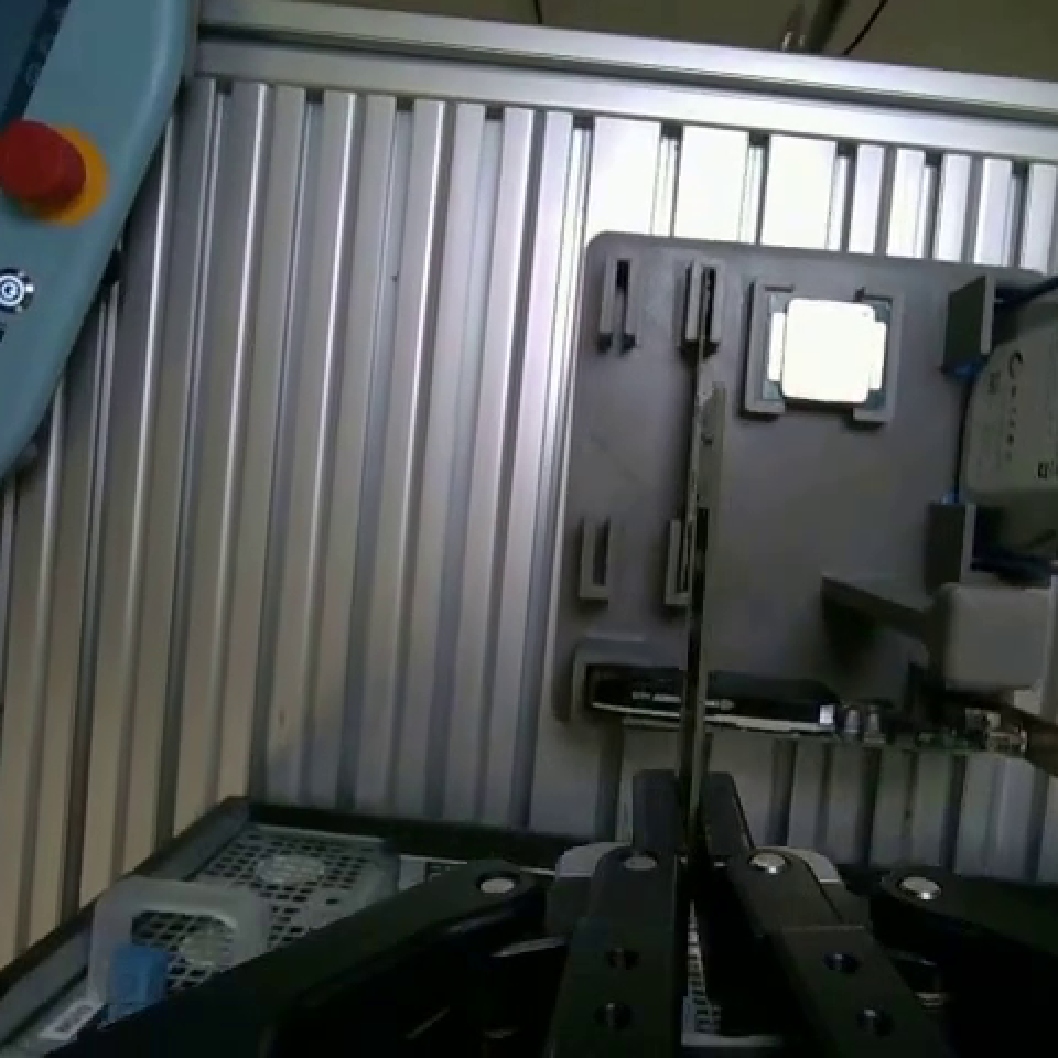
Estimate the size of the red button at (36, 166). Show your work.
Actual size ~ 3.0 cm
Opposite edges: (9, 194), (65, 137)
Apparent size = sqrt((65 - 9)**2 + (194 - 137)**2) = 80 px
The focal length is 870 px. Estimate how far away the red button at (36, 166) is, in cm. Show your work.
Depth = focal length * actual size / apparent size = 870 * 3.0 / 80 = 32.6 cm
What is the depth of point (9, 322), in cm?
34.4
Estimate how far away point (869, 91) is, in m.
0.386
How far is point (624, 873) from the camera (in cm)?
10.6
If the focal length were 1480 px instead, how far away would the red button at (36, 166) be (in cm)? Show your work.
Depth = focal length * actual size / apparent size = 1480 * 3.0 / 80 = 55.5 cm
